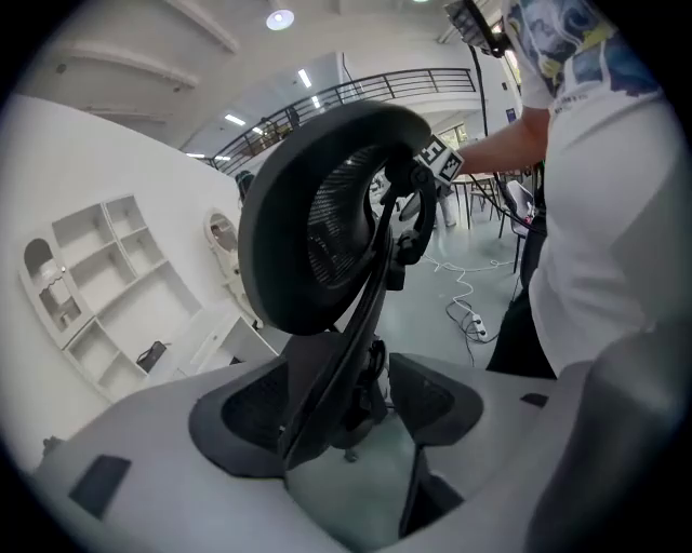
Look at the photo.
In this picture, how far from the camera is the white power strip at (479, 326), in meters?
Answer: 0.92 m.
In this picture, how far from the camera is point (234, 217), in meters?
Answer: 2.11 m.
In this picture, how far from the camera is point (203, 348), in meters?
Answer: 0.74 m.
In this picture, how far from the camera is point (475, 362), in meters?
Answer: 0.77 m.
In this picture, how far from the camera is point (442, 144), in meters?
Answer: 0.23 m.
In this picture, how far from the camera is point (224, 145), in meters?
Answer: 3.38 m.
